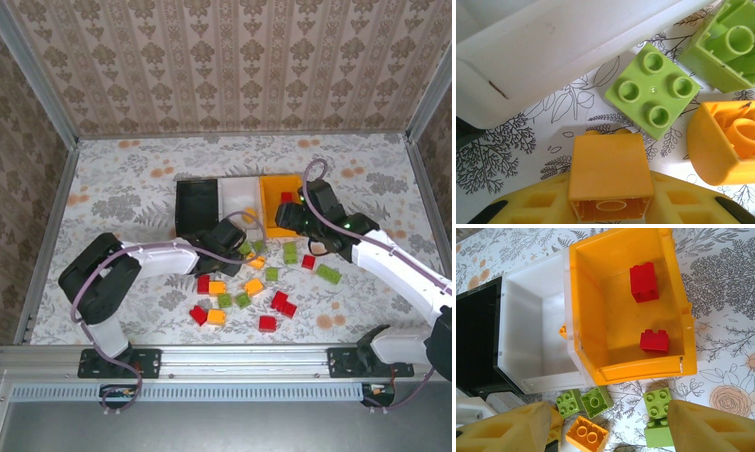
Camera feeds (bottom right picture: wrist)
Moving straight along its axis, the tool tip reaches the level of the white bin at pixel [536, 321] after 9.0 in.
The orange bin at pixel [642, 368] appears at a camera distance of 8.1 in.
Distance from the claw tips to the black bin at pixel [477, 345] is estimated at 13.3 in.
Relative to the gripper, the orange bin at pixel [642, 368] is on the right.
